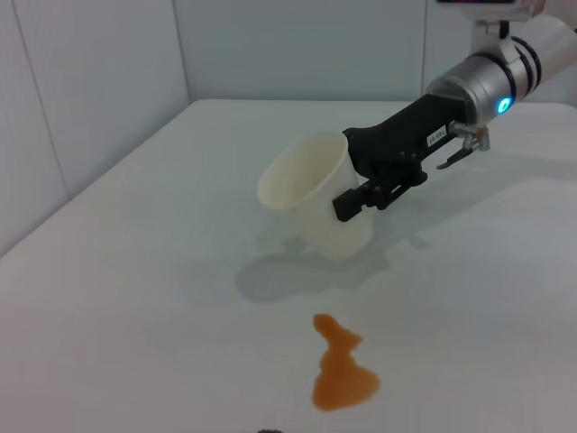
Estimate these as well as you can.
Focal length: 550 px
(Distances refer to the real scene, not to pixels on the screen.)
- distance from the point at (306, 336) to the point at (135, 159): 41 cm
- distance from the point at (214, 209) to the point at (518, 415): 35 cm
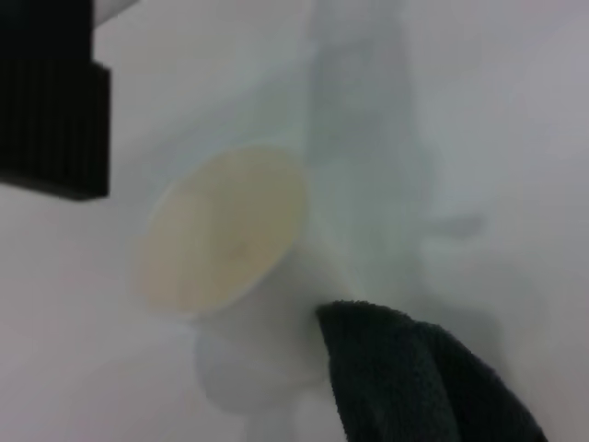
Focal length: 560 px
- distance from the point at (456, 180) to the point at (572, 419): 12 cm
- distance from the point at (440, 191) to the point at (405, 93): 8 cm
